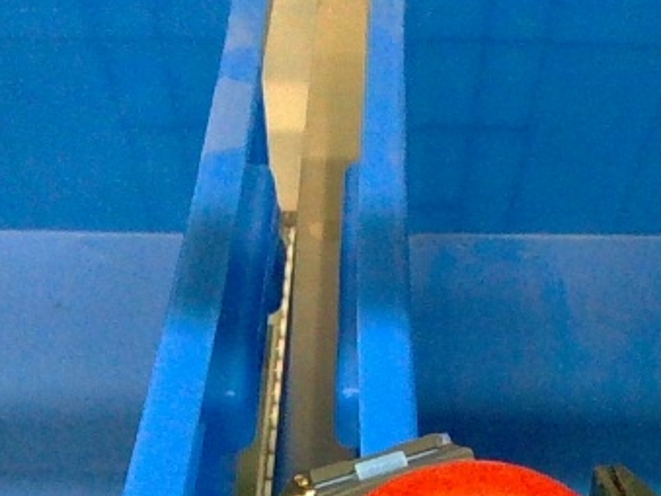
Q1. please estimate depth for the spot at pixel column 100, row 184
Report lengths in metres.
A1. About 0.435 m from the camera.

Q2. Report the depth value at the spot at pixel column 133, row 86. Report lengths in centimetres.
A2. The spot at pixel column 133, row 86 sits about 38.5 cm away.

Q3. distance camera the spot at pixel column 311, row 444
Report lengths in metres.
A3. About 0.370 m from the camera.

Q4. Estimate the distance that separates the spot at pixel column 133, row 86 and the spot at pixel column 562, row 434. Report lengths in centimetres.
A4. They're about 26.3 cm apart.

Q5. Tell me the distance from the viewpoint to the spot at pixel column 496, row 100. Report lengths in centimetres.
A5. It's 38.4 cm away.

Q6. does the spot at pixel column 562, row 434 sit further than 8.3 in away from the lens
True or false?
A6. true

